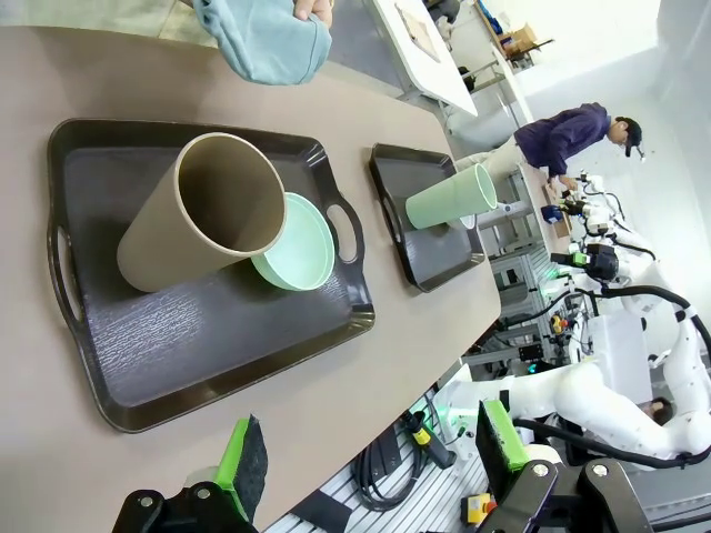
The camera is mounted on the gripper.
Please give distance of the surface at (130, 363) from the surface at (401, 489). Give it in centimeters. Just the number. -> 67.0
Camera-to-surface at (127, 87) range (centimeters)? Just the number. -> 36.8
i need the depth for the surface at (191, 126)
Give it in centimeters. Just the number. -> 39.7
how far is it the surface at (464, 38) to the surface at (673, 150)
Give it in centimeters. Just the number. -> 274.2
